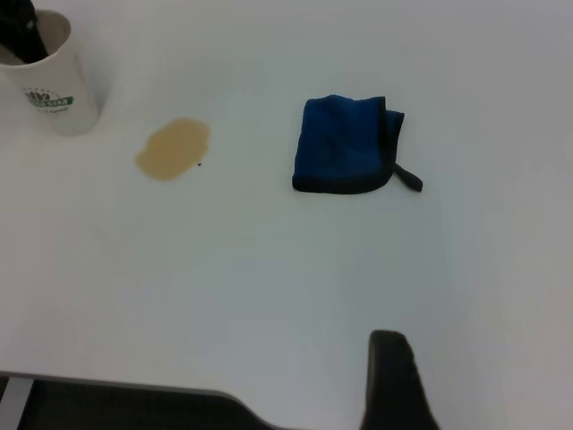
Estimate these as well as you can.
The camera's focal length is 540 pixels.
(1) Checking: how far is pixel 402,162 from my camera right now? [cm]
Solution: I'd estimate 58.9 cm.
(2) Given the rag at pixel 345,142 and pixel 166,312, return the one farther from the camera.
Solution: The rag at pixel 345,142 is the farther one.
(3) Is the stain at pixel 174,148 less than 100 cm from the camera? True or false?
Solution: true
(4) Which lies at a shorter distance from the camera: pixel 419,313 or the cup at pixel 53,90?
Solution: Pixel 419,313 is closer to the camera.
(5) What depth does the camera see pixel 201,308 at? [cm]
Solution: 51.1 cm from the camera.
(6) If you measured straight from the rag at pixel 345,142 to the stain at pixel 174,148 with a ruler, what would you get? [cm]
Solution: Roughly 19.4 cm.
